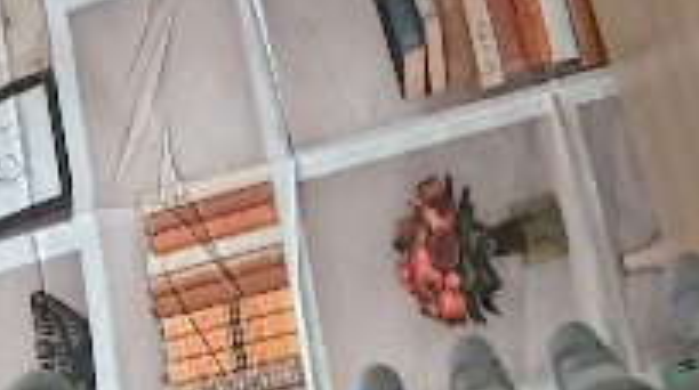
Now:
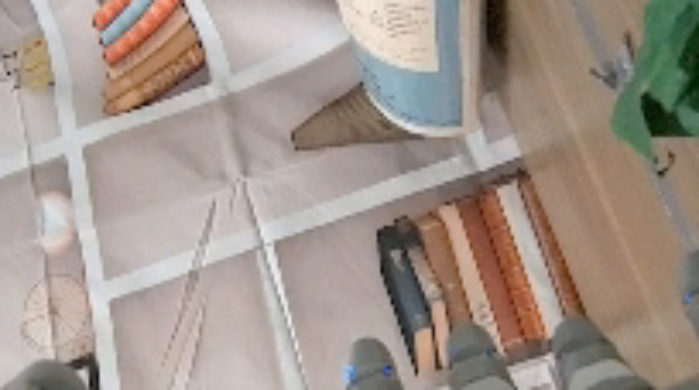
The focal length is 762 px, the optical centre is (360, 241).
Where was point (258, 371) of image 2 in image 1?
[230, 91]
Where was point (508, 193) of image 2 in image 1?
out of view
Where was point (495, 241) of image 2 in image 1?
out of view
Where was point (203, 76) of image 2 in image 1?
out of view
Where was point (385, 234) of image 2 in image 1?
out of view
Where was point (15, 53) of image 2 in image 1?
out of view
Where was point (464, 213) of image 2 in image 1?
out of view
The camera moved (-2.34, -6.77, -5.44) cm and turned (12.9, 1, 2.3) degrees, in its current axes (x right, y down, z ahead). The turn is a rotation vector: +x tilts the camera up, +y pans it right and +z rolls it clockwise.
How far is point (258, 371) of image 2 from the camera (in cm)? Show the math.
Match in image 1: (230, 91)
Lens distortion: small, but non-square pixels can throw off triangulation
Estimated depth ≈ 62.8 cm
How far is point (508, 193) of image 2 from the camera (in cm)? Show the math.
Match in image 1: out of view, so can't triangulate
Estimated depth ≈ 63.7 cm
